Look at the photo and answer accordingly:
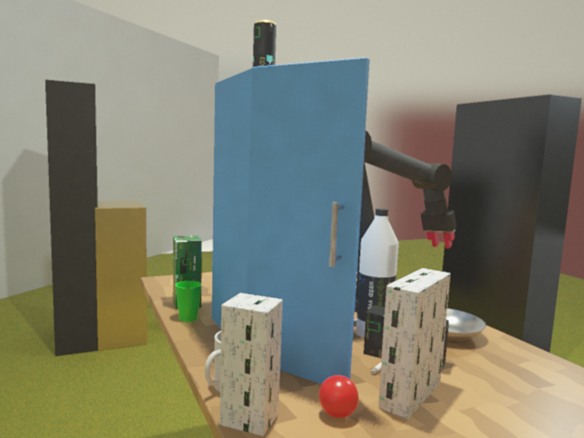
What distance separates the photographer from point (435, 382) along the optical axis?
0.886 meters

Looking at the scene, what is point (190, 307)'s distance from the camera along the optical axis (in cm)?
115.9

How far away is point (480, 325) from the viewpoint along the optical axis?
1154mm

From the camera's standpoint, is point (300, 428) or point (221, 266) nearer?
point (300, 428)

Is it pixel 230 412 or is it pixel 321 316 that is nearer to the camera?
pixel 230 412

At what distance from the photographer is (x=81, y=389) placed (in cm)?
232.5

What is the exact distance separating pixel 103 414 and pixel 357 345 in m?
1.597

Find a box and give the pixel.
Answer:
(187, 262)

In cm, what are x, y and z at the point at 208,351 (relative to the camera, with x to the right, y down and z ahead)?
(-18.4, 29.0, 100.2)

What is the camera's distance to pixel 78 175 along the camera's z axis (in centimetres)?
258.6

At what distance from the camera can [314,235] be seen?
2.801ft

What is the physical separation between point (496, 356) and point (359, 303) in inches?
12.70

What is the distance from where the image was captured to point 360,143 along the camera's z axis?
78.9 centimetres

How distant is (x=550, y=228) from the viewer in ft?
8.243

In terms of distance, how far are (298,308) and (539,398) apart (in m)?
0.476

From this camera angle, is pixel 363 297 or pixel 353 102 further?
pixel 363 297

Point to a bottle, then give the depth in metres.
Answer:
(375, 266), 1.086 metres

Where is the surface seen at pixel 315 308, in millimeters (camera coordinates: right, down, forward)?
(45, 168, 868)

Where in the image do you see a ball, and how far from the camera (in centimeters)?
(338,396), 74.7 centimeters

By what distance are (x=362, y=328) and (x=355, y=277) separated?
0.340 meters
